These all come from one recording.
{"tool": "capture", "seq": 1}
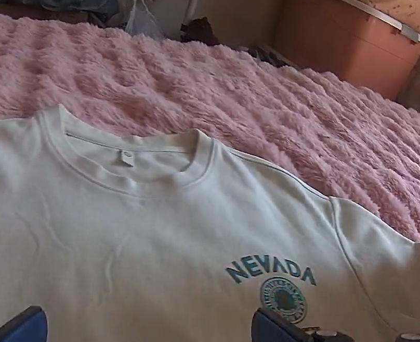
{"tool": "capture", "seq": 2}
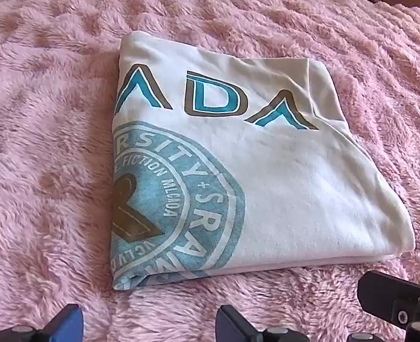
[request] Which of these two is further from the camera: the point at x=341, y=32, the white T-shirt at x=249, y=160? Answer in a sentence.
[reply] The point at x=341, y=32 is more distant.
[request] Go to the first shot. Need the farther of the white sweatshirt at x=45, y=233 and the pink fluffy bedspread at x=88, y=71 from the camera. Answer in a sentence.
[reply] I'd go with the pink fluffy bedspread.
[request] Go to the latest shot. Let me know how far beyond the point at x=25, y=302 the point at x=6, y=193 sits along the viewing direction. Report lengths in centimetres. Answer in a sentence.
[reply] My estimate is 7.0 centimeters.
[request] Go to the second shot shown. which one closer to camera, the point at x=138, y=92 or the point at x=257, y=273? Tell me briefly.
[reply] The point at x=257, y=273, I think.
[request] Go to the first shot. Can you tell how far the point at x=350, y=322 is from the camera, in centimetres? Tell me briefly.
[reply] Depth: 32.3 centimeters.
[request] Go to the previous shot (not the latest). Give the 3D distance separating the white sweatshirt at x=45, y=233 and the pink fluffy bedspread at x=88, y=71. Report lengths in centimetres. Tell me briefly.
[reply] approx 34.6 centimeters
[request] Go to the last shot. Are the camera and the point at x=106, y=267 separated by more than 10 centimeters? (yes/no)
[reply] Yes.
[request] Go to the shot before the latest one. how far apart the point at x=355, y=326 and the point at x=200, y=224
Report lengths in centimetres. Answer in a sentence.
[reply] It's about 17.4 centimeters.
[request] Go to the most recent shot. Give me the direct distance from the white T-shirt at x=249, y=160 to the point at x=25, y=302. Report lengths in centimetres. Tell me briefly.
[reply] Close to 21.5 centimeters.
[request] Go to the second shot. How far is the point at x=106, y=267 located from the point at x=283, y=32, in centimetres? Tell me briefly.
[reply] About 51.7 centimeters, straight-line.
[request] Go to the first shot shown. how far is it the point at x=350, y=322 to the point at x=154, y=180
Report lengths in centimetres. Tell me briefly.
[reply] Best guess: 23.0 centimeters.
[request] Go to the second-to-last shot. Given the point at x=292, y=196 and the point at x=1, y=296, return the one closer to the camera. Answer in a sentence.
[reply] The closer one is the point at x=1, y=296.
